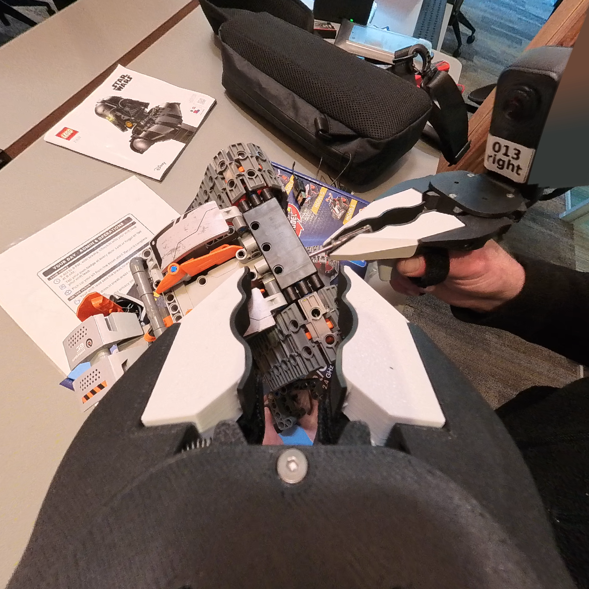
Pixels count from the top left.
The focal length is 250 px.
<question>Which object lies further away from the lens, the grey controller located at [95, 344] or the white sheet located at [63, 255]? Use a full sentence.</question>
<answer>Looking at the grey controller located at [95, 344] and the white sheet located at [63, 255], the one further back is the white sheet.</answer>
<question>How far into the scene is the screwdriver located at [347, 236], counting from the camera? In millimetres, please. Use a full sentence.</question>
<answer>From the lens, the screwdriver located at [347, 236] is about 196 mm away.</answer>
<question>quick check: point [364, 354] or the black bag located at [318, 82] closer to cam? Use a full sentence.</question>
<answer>From the camera's viewpoint, the closer of point [364, 354] and the black bag located at [318, 82] is point [364, 354].</answer>
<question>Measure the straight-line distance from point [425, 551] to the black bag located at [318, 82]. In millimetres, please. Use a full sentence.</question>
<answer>The distance separating point [425, 551] and the black bag located at [318, 82] is roughly 456 mm.</answer>
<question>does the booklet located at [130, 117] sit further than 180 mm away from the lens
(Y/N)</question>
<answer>Y.</answer>
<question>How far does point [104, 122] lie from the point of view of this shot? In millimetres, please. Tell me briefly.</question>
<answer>Along the camera's viewing axis, point [104, 122] is 381 mm out.</answer>
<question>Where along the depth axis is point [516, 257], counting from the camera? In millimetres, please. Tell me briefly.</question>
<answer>The camera is separated from point [516, 257] by 247 mm.</answer>
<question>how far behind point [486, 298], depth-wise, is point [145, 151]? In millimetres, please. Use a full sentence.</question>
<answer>Point [145, 151] is more remote from the camera than point [486, 298] by 126 mm.</answer>
